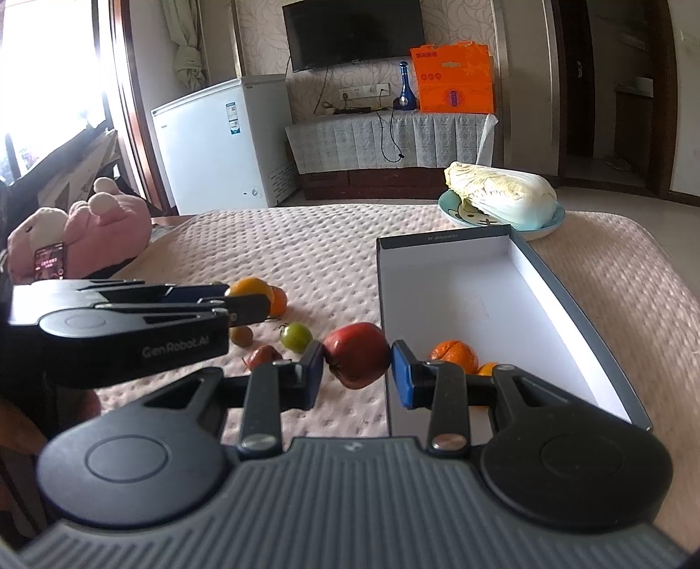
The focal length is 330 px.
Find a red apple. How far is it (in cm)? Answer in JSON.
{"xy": [357, 355], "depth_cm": 13.8}
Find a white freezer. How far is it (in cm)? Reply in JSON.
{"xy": [219, 145], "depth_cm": 178.5}
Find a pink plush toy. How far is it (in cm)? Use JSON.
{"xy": [83, 223], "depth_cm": 46.4}
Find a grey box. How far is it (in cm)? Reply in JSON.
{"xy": [582, 315], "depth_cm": 22.6}
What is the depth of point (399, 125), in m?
1.652
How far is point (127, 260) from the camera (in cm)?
51.2
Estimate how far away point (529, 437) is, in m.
0.052
